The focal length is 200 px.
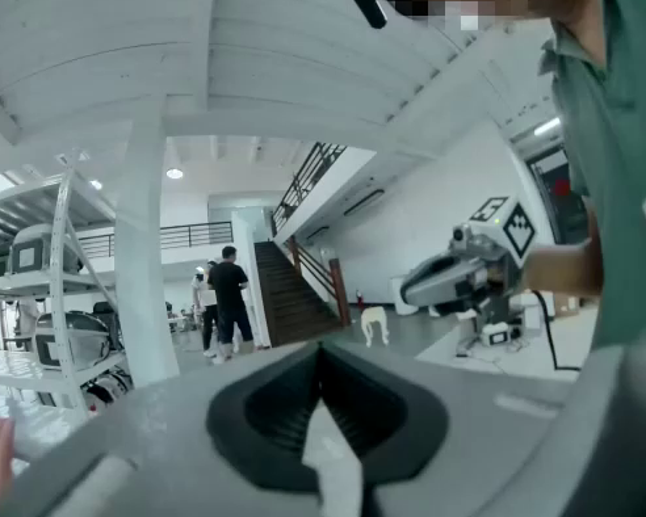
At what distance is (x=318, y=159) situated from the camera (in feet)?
14.24

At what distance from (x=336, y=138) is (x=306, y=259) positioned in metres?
3.48

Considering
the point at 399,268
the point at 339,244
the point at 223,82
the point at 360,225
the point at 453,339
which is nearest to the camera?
the point at 223,82

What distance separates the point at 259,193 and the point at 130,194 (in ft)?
21.79

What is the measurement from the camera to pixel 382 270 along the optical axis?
452.4cm

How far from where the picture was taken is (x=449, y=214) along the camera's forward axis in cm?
292.0

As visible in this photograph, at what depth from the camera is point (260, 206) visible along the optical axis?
25.006 ft

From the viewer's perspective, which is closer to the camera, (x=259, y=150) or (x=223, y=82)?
(x=223, y=82)

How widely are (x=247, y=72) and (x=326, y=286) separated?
4.00 meters

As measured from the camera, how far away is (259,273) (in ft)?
10.76

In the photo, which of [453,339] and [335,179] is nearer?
[453,339]

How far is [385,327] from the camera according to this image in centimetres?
257.7

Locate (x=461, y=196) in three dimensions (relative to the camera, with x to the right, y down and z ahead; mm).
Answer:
(2167, -945, 2674)

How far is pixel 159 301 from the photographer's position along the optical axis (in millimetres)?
1035

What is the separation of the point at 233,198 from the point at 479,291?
7.87 metres

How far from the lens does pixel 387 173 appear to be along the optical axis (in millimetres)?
3541

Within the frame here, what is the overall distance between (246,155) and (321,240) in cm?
436.6

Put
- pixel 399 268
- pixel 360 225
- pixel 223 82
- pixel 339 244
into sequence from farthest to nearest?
pixel 339 244 > pixel 360 225 > pixel 399 268 > pixel 223 82

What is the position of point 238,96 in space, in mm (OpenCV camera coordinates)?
(-748, -1457, 1367)

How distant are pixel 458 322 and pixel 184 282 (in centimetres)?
775.6

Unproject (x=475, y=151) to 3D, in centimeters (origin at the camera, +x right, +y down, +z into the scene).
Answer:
(225.2, -152.3, 227.1)

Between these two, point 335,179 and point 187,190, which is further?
point 187,190

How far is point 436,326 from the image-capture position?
268.6 cm
